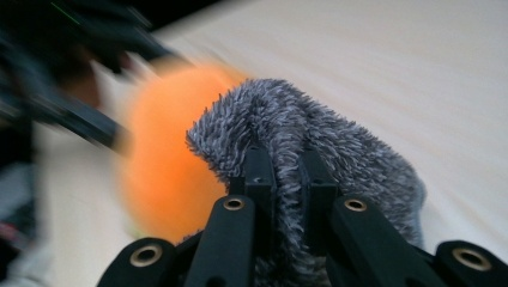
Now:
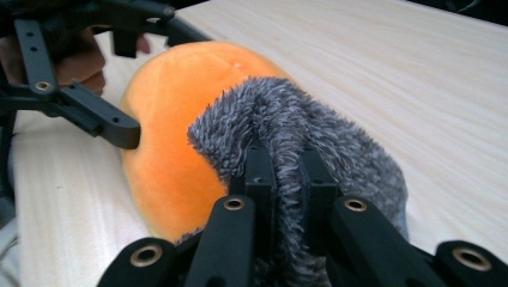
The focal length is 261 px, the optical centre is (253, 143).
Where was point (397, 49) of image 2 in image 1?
[399, 36]
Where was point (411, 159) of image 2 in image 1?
[417, 141]
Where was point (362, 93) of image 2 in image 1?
[364, 83]
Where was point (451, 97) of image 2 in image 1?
[458, 75]
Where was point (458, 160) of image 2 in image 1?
[468, 137]
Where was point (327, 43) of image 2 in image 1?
[327, 40]
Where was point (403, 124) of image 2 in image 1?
[407, 108]
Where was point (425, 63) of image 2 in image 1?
[430, 45]
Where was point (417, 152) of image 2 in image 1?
[424, 133]
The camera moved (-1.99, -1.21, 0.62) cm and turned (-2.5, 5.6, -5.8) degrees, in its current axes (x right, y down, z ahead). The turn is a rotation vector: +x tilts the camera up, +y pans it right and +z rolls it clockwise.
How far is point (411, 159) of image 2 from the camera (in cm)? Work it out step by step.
In image 1: (417, 141)
Lens distortion: small
Without the rotation = (417, 141) rotated by (2.5, -5.6, 5.8) degrees = (383, 144)
Parallax in x = 383 − 411 = -28 px
Pixels from centre = 383 − 253 = 130 px
Depth = (focal length × move right − pixels from centre × move ahead) / parallax = (261 × (-1.99) − 130 × 0.62) / (-28) = (-519.39 − 80.6) / (-28) = -599.99 / (-28) = 21.4 cm
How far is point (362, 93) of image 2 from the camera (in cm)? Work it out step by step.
In image 1: (364, 83)
Lens distortion: small
Without the rotation = (364, 83) rotated by (2.5, -5.6, 5.8) degrees = (342, 83)
Parallax in x = 342 − 362 = -20 px
Pixels from centre = 342 − 253 = 89 px
Depth = (focal length × move right − pixels from centre × move ahead) / parallax = (261 × (-1.99) − 89 × 0.62) / (-20) = (-519.39 − 55.18) / (-20) = -574.57 / (-20) = 28.7 cm
